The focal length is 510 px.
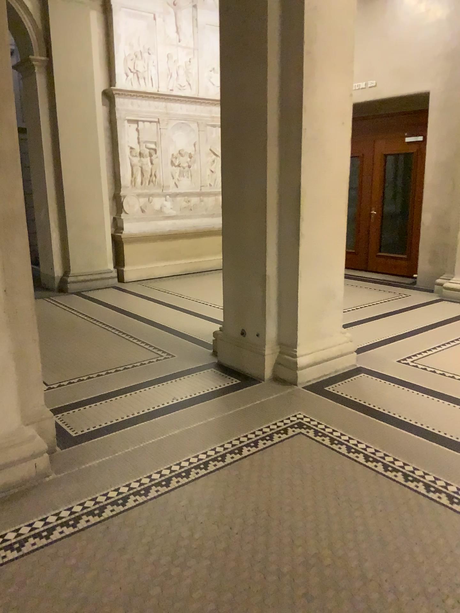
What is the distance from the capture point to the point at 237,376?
4105 mm

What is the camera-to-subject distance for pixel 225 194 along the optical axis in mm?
4012

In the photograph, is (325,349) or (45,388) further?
(325,349)

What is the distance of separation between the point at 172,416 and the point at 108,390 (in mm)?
682

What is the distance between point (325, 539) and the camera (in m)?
2.23

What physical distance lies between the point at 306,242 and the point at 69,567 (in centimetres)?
268

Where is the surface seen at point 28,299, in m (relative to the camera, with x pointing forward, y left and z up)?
(2.82, 1.11, 0.00)

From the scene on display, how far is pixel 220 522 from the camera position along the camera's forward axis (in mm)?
2350

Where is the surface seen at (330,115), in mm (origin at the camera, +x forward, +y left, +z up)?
(3721, -742, 1350)

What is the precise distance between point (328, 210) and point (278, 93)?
925 mm

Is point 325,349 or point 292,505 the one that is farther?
point 325,349

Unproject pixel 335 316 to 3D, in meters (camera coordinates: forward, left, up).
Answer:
(4.21, -0.88, -0.13)

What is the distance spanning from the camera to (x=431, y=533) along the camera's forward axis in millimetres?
2252

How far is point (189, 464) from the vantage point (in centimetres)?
282

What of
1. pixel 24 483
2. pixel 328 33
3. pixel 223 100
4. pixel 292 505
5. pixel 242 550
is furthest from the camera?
pixel 223 100

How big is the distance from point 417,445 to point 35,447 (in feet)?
7.04

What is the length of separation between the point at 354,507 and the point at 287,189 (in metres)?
2.28

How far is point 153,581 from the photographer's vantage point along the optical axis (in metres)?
2.00

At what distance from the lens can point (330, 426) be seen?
3.25 m

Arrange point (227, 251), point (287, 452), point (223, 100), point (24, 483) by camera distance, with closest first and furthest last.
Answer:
point (24, 483)
point (287, 452)
point (223, 100)
point (227, 251)

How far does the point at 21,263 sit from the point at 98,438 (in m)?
1.15

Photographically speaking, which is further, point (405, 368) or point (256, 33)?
point (405, 368)

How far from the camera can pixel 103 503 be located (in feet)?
8.16
